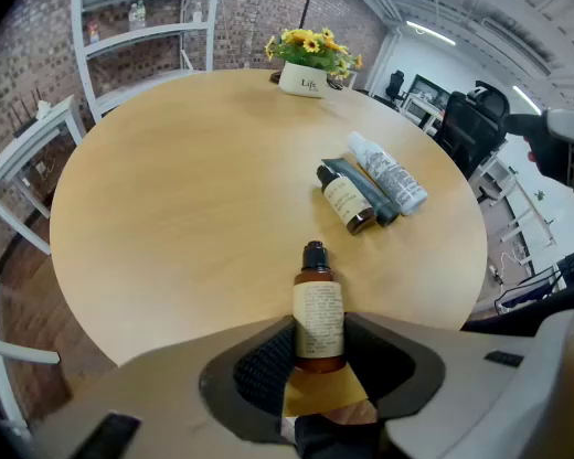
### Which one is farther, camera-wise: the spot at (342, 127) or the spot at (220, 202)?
spot at (342, 127)

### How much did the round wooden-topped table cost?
Can't tell from the photo

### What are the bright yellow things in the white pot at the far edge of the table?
Flowers

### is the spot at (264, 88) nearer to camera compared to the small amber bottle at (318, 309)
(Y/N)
N.

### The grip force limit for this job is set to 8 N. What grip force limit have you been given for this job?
My grip force limit for this job is 8 N.

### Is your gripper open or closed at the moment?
Open, around a bottle

